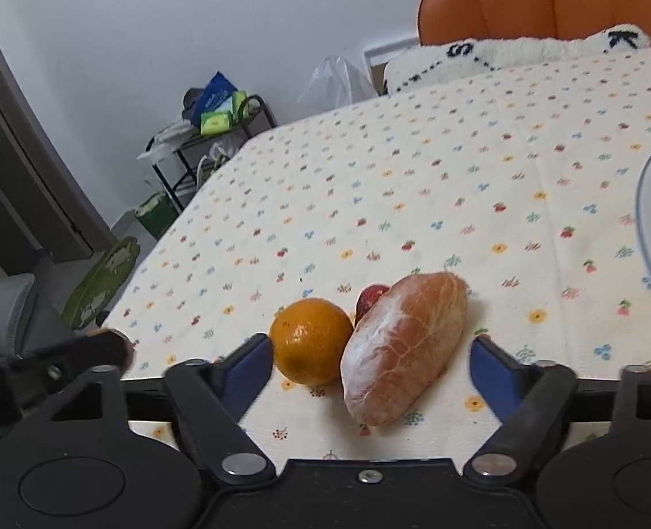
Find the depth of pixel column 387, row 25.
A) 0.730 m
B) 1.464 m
B
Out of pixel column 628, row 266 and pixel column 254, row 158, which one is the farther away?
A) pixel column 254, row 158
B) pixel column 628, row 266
A
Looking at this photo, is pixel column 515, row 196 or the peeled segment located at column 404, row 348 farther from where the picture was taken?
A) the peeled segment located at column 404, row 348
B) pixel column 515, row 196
B
